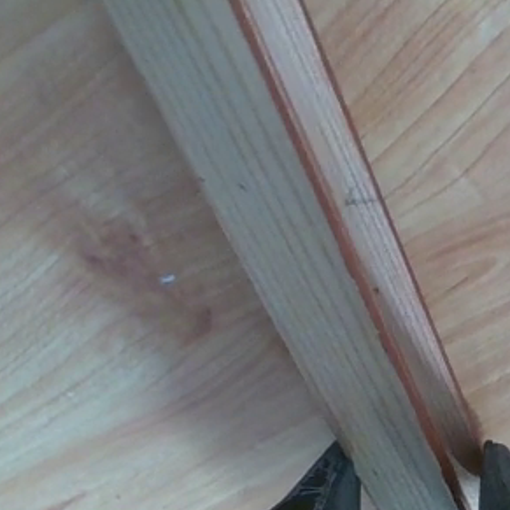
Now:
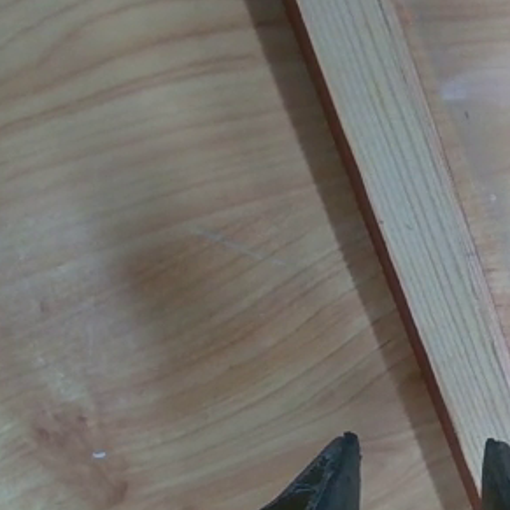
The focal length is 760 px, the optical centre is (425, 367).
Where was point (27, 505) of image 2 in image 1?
[105, 346]
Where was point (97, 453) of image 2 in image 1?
[164, 276]
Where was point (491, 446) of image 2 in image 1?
on the gripper
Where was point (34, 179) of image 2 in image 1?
out of view
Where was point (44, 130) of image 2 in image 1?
out of view
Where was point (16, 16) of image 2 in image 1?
out of view
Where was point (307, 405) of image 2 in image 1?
[414, 181]
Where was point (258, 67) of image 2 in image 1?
out of view
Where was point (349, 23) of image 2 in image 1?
out of view
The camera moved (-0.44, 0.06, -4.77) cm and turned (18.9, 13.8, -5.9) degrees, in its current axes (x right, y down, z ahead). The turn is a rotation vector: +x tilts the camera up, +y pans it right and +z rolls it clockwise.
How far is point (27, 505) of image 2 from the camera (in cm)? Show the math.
Same point in image 1: (105, 346)
Lens distortion: small
Corrected for the turn = (105, 346) rotated by (-18.9, -13.8, 5.9) degrees = (-171, 570)
Shift in x = -171 - 27 = -198 px
Pixels from centre = -171 - 425 = -596 px
Depth = (focal length * move right - pixels from centre * move ahead) / shift = (760 * (-0.44) - (-596) * (-4.77)) / (-198) = (-334.4 - 2842.92) / (-198) = -3177.32 / (-198) = 16.0 cm
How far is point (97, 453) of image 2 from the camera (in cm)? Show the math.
Same point in image 1: (164, 276)
Lens distortion: small
Corrected for the turn = (164, 276) rotated by (-18.9, -13.8, 5.9) degrees = (-70, 494)
Shift in x = -70 - 97 = -167 px
Pixels from centre = -70 - 425 = -495 px
Depth = (focal length * move right - pixels from centre * move ahead) / shift = (760 * (-0.44) - (-495) * (-4.77)) / (-167) = (-334.4 - 2361.15) / (-167) = -2695.55 / (-167) = 16.1 cm
